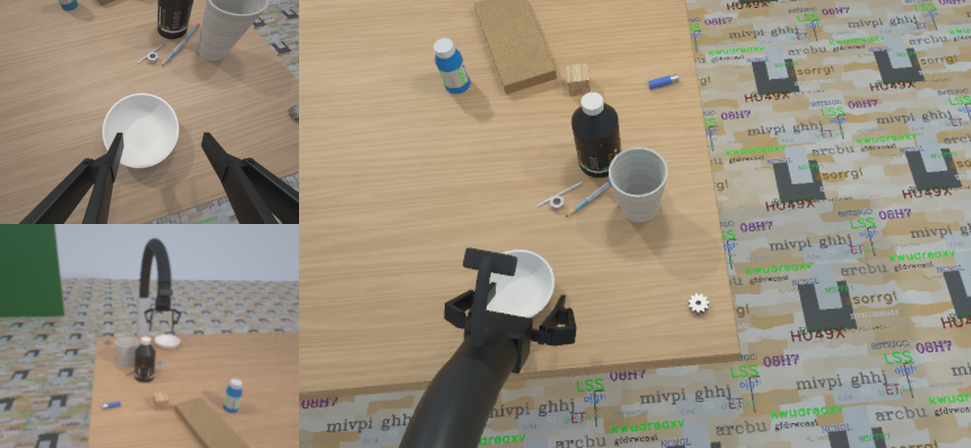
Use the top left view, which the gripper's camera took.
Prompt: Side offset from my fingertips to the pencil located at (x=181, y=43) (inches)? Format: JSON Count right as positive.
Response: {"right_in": 2.1}

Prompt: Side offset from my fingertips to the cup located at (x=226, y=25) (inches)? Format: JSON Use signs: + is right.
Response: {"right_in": 3.8}

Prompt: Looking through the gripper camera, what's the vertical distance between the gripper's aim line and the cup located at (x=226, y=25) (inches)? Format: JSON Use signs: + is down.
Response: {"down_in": -4.8}

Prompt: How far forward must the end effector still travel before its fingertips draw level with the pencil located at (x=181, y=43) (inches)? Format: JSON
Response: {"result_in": 7.4}

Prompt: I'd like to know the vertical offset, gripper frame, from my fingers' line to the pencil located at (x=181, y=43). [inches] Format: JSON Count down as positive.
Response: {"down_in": -4.0}

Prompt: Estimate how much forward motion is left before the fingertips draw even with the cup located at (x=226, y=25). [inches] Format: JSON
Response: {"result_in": 4.0}

